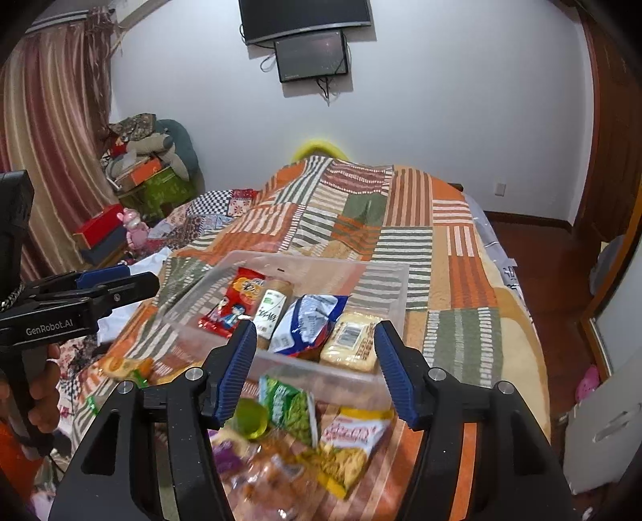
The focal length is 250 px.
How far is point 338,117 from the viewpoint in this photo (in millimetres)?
1261

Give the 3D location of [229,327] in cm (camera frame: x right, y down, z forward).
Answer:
(-10.4, 7.6, 29.1)

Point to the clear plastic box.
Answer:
(384, 289)

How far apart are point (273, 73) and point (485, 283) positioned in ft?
4.935

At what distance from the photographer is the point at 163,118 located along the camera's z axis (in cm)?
136.1

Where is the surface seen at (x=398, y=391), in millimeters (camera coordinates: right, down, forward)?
(30, 44, 76)

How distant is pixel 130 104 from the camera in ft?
4.171

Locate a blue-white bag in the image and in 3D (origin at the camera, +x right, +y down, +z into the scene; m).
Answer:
[309, 321], at (-0.004, 0.055, 0.246)

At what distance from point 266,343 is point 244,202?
2.840 feet

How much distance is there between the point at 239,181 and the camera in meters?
1.638

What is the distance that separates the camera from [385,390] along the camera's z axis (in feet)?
0.538

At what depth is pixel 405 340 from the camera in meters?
0.263

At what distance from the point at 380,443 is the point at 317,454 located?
5.9 centimetres

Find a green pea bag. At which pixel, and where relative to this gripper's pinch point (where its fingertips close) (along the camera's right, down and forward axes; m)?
[291,409], offset (-0.020, 0.089, 0.062)

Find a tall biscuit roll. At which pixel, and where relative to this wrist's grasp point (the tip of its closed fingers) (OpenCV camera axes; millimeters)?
(269, 311), offset (-50, 14, 146)

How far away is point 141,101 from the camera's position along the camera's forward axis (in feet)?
4.134

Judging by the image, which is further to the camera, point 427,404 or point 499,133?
point 499,133

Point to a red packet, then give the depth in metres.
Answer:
[232, 305], 0.309 metres

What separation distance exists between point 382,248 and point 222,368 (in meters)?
0.473

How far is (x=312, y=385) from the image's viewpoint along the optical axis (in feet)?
0.654

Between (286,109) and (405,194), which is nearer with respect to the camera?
(405,194)

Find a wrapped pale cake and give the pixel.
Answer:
[350, 341]
